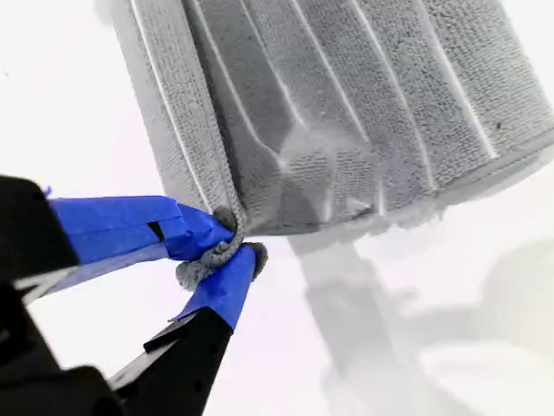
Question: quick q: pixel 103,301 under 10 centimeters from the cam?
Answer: no

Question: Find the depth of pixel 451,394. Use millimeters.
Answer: 203

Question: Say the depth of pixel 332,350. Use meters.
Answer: 0.24

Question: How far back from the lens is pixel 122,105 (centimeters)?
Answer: 32

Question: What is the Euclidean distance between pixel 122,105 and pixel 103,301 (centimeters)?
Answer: 16

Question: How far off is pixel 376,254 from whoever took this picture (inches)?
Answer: 8

